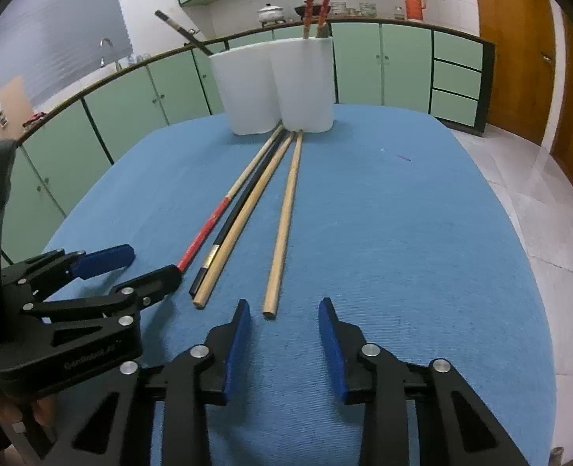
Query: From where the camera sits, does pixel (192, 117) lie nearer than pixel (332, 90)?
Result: no
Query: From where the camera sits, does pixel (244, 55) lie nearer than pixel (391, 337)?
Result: no
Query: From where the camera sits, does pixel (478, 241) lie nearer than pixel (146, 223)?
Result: yes
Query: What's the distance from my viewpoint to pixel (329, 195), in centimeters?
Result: approx. 18.7 centimetres
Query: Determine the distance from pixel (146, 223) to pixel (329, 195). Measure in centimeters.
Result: approx. 16.8 centimetres
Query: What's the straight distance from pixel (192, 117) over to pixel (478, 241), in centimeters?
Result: approx. 188.0 centimetres
